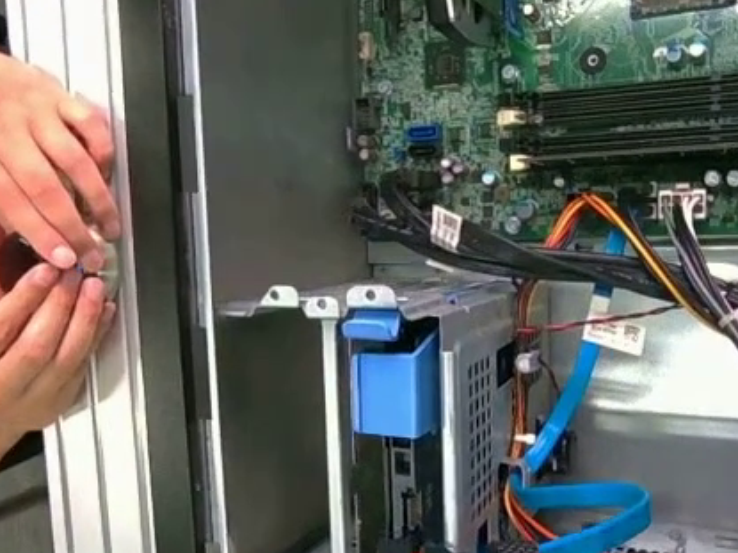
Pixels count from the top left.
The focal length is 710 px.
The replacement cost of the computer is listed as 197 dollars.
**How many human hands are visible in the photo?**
Two hands

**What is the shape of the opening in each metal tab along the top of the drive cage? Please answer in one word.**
Round

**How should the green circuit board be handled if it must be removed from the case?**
It should be held by its edges, with the power disconnected and precautions taken against static discharge.

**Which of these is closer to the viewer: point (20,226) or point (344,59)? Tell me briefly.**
The nearer one is point (344,59).

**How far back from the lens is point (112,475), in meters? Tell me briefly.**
About 0.513 metres.

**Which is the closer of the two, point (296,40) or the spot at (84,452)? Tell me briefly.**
That would be point (296,40).

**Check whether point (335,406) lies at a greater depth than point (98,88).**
No

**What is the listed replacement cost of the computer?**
The listed replacement cost of the computer is 197 dollars.

